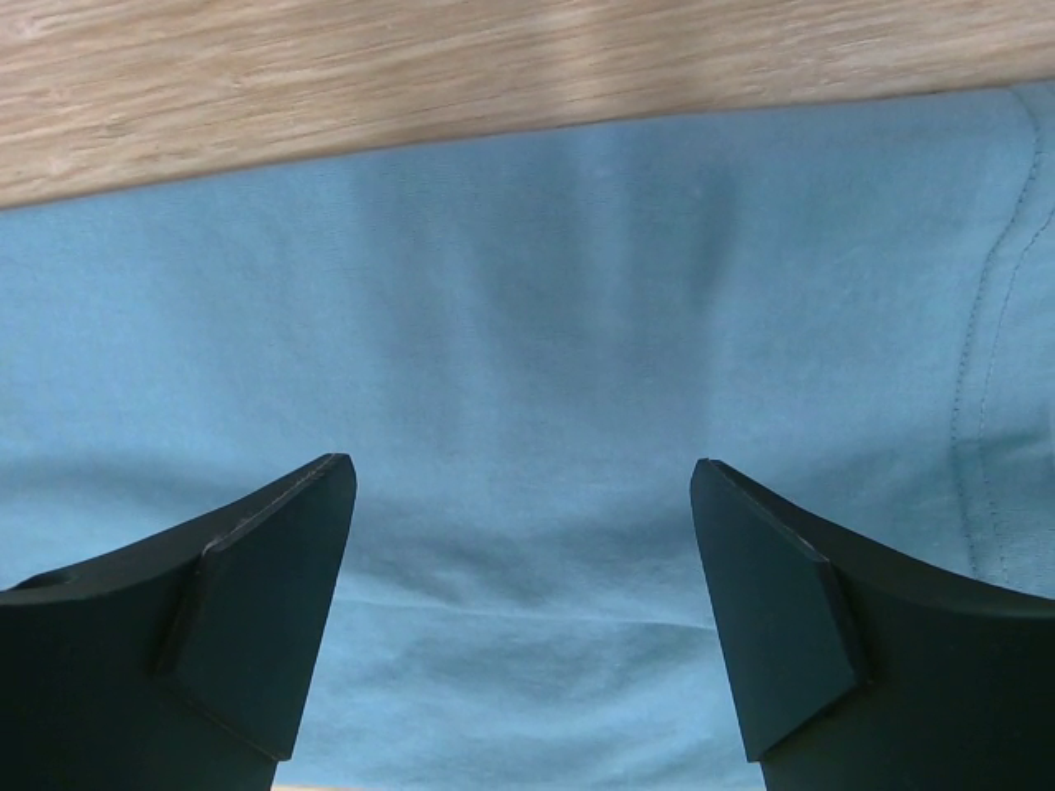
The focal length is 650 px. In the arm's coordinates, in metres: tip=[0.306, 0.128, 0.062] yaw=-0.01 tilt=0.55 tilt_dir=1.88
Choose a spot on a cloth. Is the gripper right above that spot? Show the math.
Cloth: at (529, 322)
Spot straight below the gripper: (551, 399)
Error right in the image: about -0.006 m
Error up in the image: about 0.024 m
Image right, in the arm's axes = (cos(yaw), sin(yaw)) = (cos(-0.01), sin(-0.01)) = (1.000, -0.010)
Image up, in the arm's axes = (-sin(yaw), cos(yaw)) = (0.010, 1.000)
Move = error right * image right + error up * image up = -0.006 * (1.000, -0.010) + 0.024 * (0.010, 1.000) = (-0.006, 0.024) m
Target = tip + move = (0.306, 0.128) + (-0.006, 0.024) = (0.300, 0.152) m
Length of the move = sqrt((-0.006)^2 + 0.024^2) = 0.025 m
Lined up (within 0.02 m)? 0.025 >= 0.02, so no
